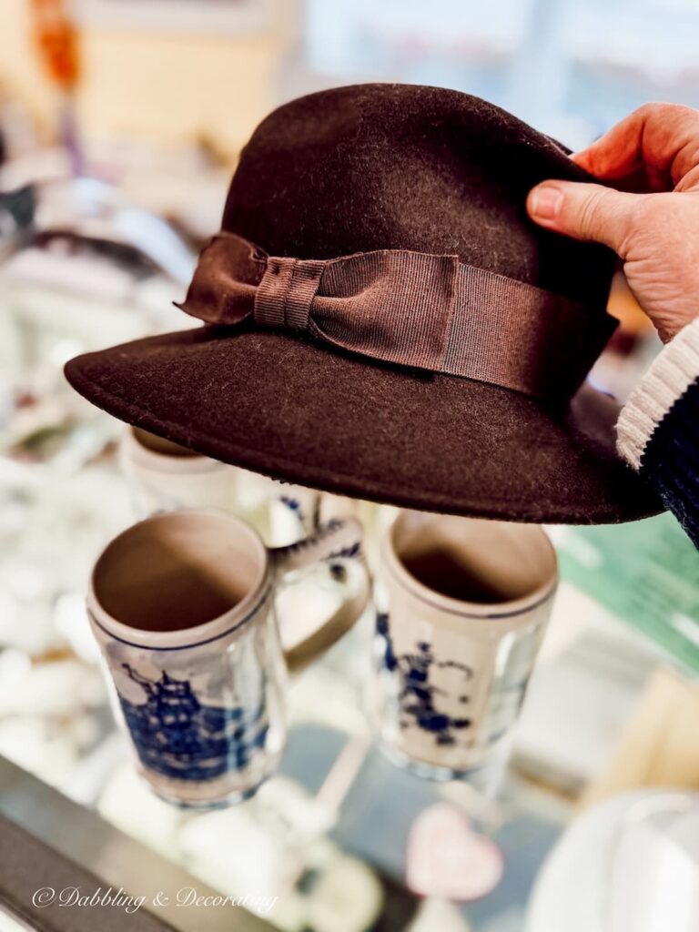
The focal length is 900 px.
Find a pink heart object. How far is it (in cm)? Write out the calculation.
Position in the image: (450, 856)
Edge pixels: (413, 823), (490, 892)
Size in pixels = √((490 - 413)² + (892 - 823)²) = 103 px
Actual size ≈ 5.9 cm
Depth = focal length × actual size / size in pixels = 900 × 5.9 / 103 = 51.6 cm
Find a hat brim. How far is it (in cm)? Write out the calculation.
Position in the image: (369, 425)
Edge pixels: (71, 364), (653, 495)
Size in pixels = √((653 - 71)² + (495 - 364)²) = 597 px
Actual size ≈ 25.7 cm
Depth = focal length × actual size / size in pixels = 900 × 25.7 / 597 = 38.7 cm
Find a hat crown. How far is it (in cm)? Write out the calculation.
Position in the image: (410, 185)
Edge pixels: (242, 154), (612, 255)
Size in pixels = √((612 - 242)² + (255 - 154)²) = 384 px
Actual size ≈ 18.3 cm
Depth = focal length × actual size / size in pixels = 900 × 18.3 / 384 = 42.9 cm
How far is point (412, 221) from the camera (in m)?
0.423
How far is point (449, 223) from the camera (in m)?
0.425
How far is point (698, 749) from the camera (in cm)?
55.9
